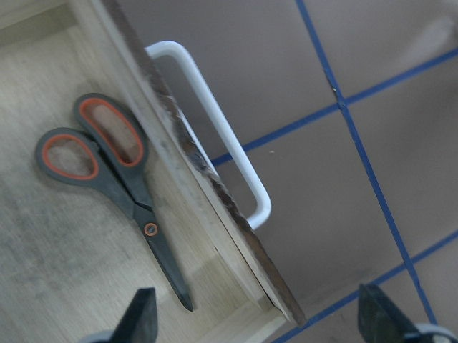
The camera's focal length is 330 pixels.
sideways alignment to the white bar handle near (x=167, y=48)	Left 2.4in.
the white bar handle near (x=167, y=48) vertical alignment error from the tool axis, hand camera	Up 5.6in.
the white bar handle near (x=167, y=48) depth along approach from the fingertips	4.1in.
